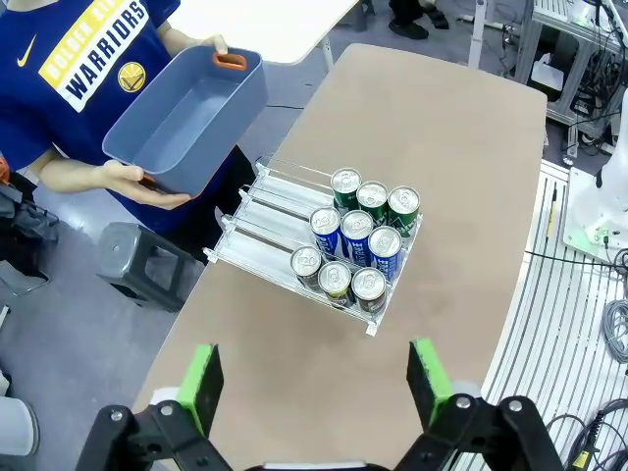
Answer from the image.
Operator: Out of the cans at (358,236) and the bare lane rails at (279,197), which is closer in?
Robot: the cans
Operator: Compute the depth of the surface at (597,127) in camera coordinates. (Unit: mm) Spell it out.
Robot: one thousand four hundred eighty-six millimetres
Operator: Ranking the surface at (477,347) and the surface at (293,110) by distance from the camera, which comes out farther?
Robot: the surface at (293,110)
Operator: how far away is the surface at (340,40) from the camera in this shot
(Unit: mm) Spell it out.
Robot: two thousand three hundred sixty-three millimetres
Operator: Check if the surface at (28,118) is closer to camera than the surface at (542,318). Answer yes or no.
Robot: yes
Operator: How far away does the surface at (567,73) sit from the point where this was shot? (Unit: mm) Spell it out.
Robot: one thousand five hundred eighteen millimetres
